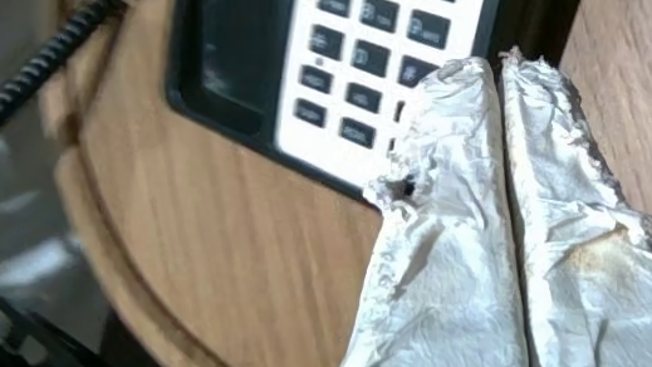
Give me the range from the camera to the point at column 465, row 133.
3.9 inches, roughly.
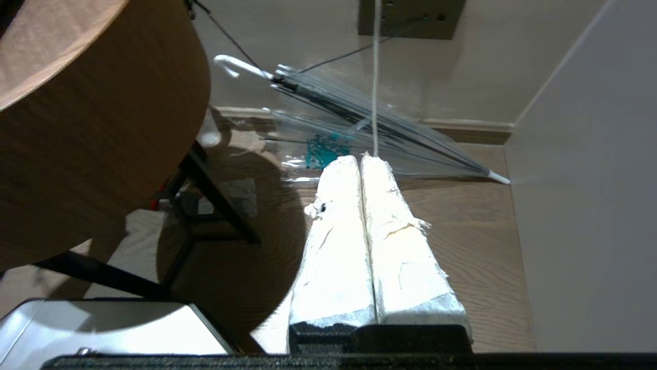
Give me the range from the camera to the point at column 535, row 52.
23.8 inches, roughly.
